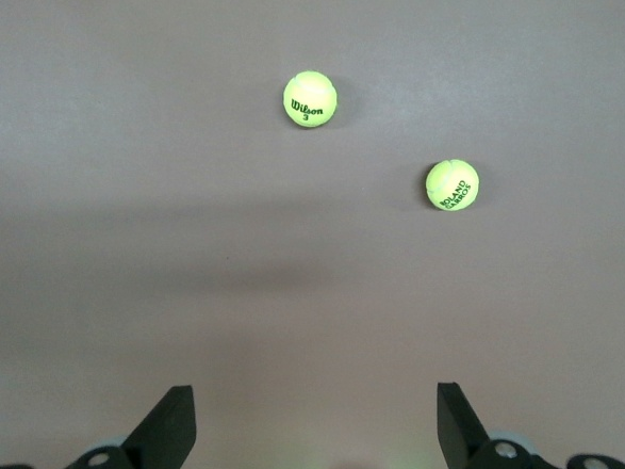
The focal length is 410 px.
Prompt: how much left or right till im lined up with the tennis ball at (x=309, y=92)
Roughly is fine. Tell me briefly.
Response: 0.03 metres left or so.

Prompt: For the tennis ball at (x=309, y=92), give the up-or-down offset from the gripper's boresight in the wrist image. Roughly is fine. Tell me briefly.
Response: 0.20 metres up.

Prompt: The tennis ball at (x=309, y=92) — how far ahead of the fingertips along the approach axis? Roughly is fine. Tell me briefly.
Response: 0.36 metres forward.

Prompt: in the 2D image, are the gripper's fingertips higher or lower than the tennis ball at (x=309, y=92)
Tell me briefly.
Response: The gripper's fingertips are lower in the 2D image.

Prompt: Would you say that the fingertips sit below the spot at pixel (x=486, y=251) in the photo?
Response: Yes.

